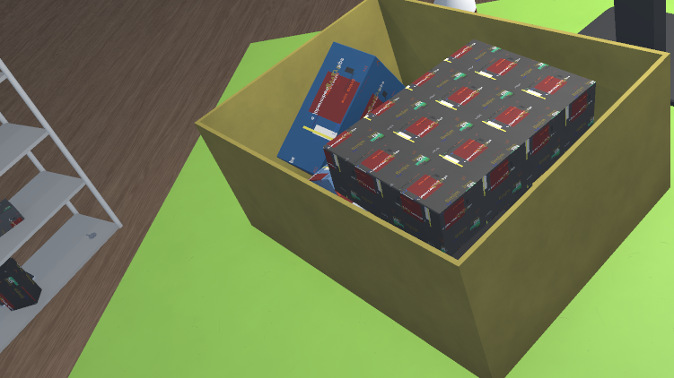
**Question:** Depth reading at point 168,332? [inches] Digits only.
**Answer:** 31.5

**Question:** What's the spatial distance between point 569,276 and the box located at 460,142? [inches] Digits only.
**Answer:** 6.4

**Question:** How far off is the box located at 460,142 from whoever took this picture? [inches] Digits only.
**Answer:** 24.7

**Question:** Is point 459,329 further back in the scene than point 174,283? Write 1 for yes and 0 for no.
**Answer:** 0

**Question:** Please report the distance between the lens and point 569,276. [inches] Digits only.
**Answer:** 25.1

